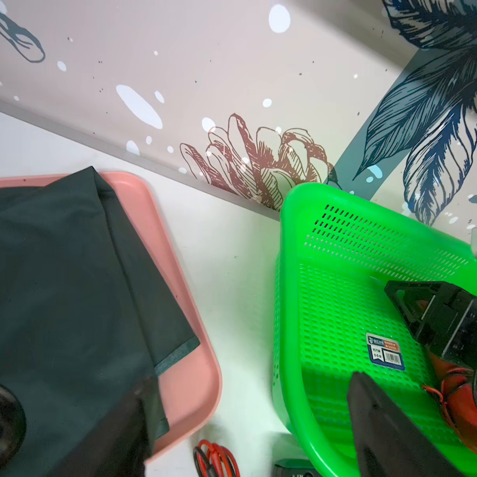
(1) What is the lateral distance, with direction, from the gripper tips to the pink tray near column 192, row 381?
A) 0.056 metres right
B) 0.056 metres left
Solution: B)
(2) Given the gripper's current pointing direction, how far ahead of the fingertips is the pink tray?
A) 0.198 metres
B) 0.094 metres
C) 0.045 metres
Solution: B)
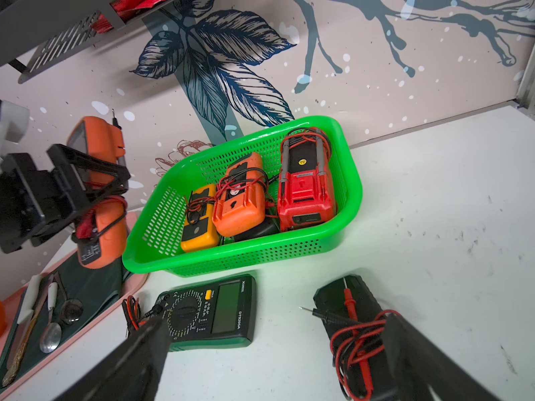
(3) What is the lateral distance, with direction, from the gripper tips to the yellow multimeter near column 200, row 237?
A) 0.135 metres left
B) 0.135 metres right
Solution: A)
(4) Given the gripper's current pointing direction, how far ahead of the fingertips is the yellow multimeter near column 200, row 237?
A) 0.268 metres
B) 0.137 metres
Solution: A)
